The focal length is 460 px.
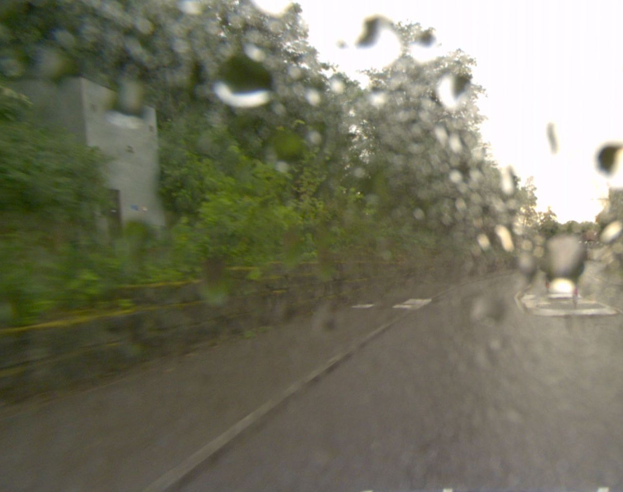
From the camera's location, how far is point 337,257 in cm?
1728

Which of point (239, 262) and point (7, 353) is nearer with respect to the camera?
point (7, 353)

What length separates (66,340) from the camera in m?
6.35

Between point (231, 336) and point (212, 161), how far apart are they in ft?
62.9

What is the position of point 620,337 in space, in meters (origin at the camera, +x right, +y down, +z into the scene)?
(6.25, 1.89, 8.02)

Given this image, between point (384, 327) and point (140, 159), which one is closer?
point (384, 327)

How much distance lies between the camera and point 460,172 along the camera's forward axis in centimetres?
4432

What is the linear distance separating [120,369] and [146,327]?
0.86 m

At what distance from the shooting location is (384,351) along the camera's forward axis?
8.64 metres

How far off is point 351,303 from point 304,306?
13.9 feet

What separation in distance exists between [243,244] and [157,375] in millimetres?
5362

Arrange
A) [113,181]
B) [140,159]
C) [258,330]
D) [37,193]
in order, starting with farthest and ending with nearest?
[140,159] → [113,181] → [37,193] → [258,330]

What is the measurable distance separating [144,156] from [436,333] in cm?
1670

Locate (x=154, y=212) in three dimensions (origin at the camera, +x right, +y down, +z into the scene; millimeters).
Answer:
(-6208, -1389, 22843)

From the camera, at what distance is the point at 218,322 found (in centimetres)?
942

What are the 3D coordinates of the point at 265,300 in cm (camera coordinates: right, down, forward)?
(-90, 127, 1134)

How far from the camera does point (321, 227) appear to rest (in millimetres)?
17326

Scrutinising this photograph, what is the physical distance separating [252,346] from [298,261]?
4.74 m

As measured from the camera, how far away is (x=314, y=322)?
1298 centimetres

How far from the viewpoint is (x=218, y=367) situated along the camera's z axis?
7.79m

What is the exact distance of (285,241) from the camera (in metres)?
14.8

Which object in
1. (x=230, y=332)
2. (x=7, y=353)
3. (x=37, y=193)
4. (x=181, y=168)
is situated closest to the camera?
(x=7, y=353)

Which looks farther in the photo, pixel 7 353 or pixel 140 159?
pixel 140 159
